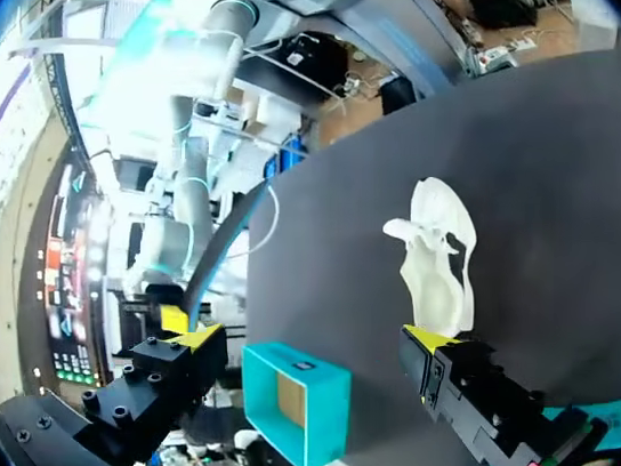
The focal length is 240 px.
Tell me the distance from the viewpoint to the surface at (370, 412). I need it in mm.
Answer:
448 millimeters
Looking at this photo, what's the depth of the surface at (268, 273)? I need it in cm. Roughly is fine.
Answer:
92 centimeters
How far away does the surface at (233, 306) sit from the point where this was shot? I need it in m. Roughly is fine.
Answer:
2.58 meters
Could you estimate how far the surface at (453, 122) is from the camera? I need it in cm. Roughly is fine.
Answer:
40 centimeters
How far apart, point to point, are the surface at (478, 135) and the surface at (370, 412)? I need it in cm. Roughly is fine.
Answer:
65 centimeters
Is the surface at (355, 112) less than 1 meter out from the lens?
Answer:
no
